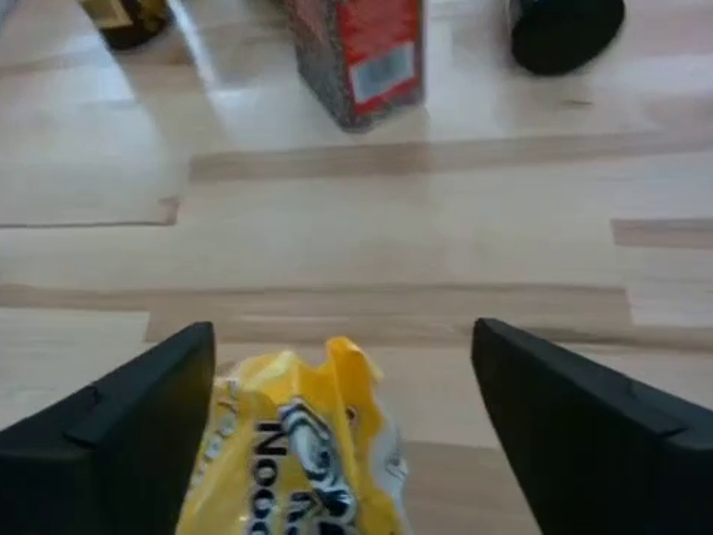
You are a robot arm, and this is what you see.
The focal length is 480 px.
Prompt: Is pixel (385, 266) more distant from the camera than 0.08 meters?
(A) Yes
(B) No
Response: (A)

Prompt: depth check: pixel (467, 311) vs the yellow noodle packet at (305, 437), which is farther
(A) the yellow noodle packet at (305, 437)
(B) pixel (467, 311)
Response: (B)

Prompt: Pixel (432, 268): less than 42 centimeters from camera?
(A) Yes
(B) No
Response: (A)

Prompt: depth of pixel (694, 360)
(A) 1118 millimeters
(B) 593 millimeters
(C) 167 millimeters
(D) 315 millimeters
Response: (C)

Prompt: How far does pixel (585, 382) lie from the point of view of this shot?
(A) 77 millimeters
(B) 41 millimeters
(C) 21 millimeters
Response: (A)

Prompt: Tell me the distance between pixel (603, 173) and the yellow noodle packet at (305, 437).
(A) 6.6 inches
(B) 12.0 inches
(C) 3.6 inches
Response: (A)

